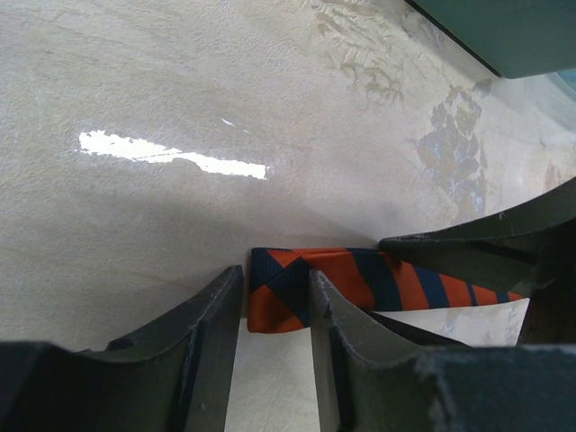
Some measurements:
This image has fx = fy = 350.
[request] please estimate depth for the point at <338, 233>
[millimeters] Leave out the unit.
[reply] 188
[request] Identify whichever of the point at <255, 335> and the point at <447, 211> lies farther from the camera.
[reply] point at <447, 211>
[request] the point at <195, 402> further than 100 millimeters from cam
[reply] No
[request] Let me know the depth of the point at <307, 328>. [millimeters] Leave out the unit.
[reply] 170
[request] How far does the camera sit from the point at <65, 227> in millimeters? Leave out the unit.
[reply] 114
[request] What is the depth value of the point at <27, 259> in millimeters? Leave out the unit.
[reply] 108
[request] In the actual world, the point at <255, 335> is how far from the point at <338, 233> in millimeters? Leave out the unit.
[reply] 68
